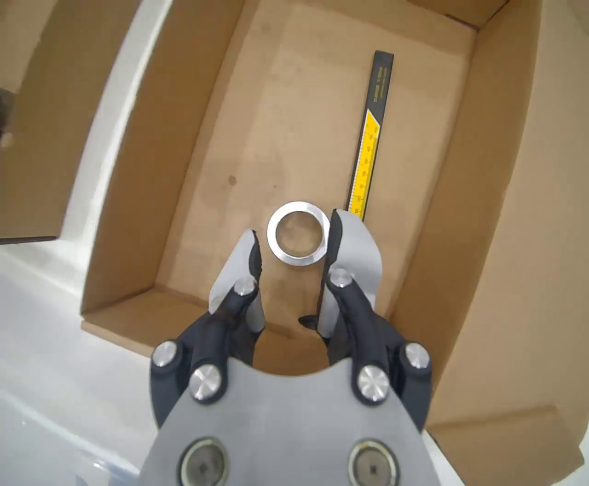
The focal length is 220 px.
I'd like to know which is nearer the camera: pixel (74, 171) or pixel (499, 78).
pixel (499, 78)
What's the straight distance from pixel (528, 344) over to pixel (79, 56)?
14.6 inches
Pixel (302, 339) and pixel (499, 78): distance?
9.6 inches
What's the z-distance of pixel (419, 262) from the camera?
6.6 inches
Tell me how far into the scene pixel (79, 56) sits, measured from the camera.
5.7 inches
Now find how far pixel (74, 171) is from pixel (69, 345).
6.4 inches
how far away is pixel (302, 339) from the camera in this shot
7.3 inches
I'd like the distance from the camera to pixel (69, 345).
7.6 inches
